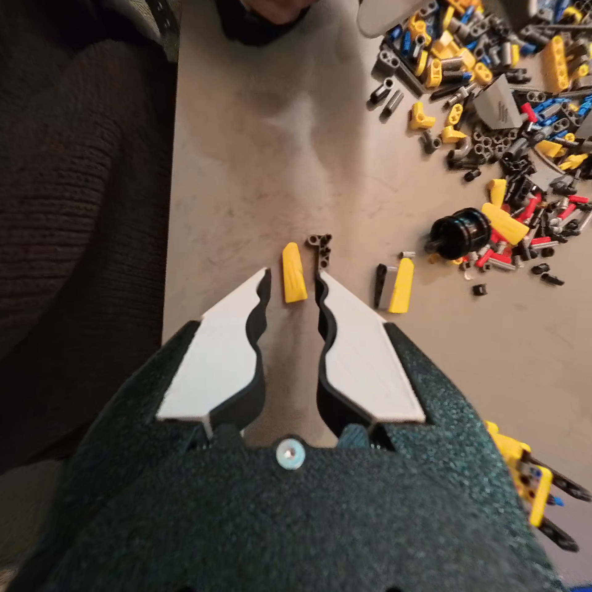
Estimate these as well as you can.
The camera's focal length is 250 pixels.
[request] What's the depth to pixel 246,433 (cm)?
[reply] ~16.7 centimetres
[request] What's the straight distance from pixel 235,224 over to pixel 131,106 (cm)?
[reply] ~9.4 centimetres
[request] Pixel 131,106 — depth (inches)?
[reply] ~6.1 inches
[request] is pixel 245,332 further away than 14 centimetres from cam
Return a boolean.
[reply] False
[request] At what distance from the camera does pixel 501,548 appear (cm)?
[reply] ~4.0 centimetres
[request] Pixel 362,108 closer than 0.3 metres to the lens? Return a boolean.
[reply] True
